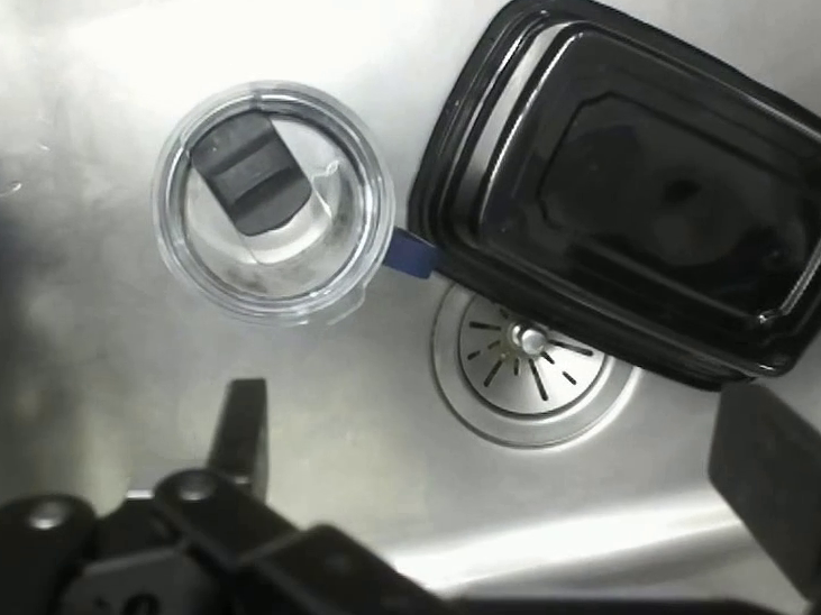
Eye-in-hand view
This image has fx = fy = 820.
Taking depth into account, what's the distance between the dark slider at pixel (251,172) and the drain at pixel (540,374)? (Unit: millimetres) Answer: 220
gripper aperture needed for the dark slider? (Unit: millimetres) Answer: 33
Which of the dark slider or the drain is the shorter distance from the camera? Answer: dark slider
